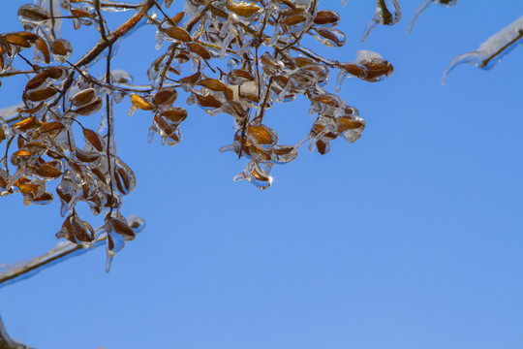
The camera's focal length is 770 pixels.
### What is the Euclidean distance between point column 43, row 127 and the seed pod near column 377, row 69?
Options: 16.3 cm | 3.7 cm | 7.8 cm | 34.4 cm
16.3 cm

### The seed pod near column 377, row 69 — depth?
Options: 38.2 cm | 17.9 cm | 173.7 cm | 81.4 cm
38.2 cm

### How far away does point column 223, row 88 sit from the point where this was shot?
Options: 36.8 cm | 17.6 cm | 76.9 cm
36.8 cm

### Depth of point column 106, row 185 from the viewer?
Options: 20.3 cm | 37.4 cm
37.4 cm

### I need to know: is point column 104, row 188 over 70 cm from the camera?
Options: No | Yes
No

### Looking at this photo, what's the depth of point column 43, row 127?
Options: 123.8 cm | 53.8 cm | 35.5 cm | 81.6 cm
35.5 cm

